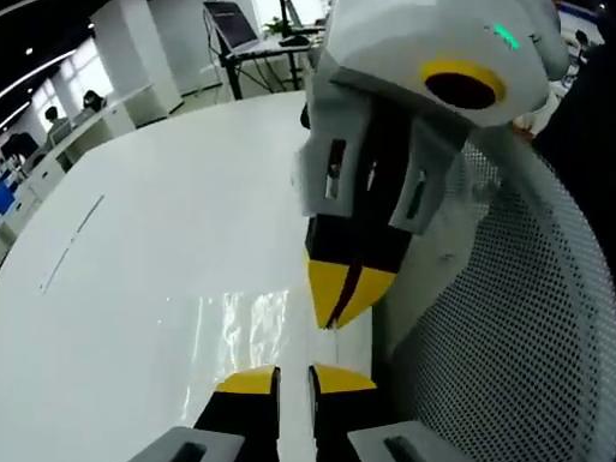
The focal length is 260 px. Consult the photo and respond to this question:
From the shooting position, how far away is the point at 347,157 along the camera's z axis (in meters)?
0.108

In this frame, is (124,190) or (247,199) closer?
(247,199)

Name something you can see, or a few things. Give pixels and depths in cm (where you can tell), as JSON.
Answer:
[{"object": "clear resealable bag", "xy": [250, 331]}, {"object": "white table", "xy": [138, 261], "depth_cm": 30.3}]

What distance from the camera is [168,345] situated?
0.710 ft

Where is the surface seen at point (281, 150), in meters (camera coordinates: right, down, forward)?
(-0.046, -0.144, 0.440)

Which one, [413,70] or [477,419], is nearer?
[413,70]

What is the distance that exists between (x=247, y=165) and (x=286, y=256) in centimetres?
21.8

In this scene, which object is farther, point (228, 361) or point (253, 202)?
point (253, 202)

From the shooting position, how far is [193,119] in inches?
26.65

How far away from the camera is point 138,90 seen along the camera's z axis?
280.9 centimetres

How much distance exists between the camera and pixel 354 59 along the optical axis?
6.6 centimetres

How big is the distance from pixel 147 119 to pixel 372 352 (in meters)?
4.881

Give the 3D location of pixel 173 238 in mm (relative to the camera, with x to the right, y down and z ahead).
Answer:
(-189, 8, 324)

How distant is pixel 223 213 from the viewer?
344 mm

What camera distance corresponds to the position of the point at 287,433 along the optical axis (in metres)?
0.155

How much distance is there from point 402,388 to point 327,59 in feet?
0.783

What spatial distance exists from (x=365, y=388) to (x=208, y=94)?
5007 mm

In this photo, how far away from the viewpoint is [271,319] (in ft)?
0.752
